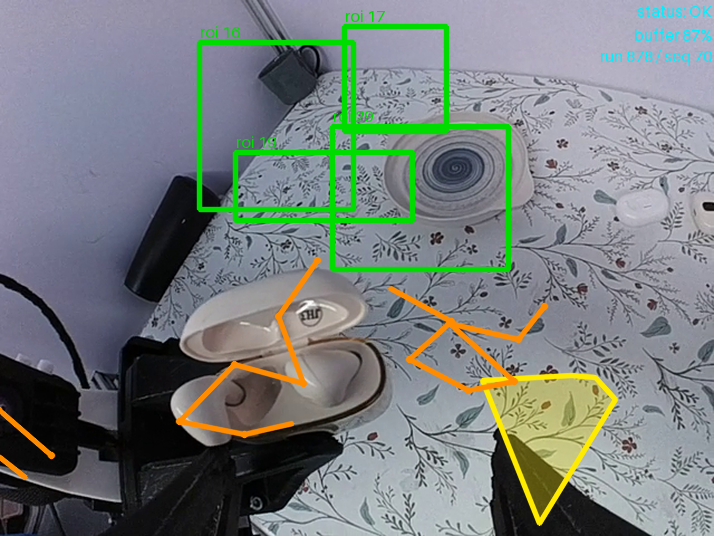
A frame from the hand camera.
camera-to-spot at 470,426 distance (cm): 32.1
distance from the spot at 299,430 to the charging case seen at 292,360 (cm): 1.9
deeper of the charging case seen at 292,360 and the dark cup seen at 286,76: dark cup
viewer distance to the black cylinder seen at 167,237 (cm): 56.6
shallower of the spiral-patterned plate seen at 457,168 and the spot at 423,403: spot at 423,403
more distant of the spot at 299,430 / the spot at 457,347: spot at 457,347
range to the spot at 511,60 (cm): 50.2
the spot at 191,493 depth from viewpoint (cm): 6.7
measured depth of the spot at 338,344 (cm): 9.9
